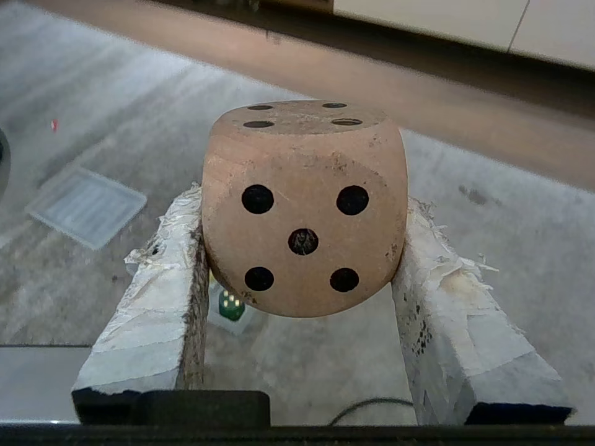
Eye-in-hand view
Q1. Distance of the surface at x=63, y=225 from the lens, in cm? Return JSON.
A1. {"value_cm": 93.9}

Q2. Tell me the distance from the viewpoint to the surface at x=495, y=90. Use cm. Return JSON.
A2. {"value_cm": 130.4}

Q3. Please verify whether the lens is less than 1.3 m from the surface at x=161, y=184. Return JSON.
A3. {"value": true}

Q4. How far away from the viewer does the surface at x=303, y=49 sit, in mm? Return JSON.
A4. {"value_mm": 1495}

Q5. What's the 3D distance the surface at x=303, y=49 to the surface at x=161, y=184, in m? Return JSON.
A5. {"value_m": 0.810}

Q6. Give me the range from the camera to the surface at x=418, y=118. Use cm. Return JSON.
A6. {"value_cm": 121.6}

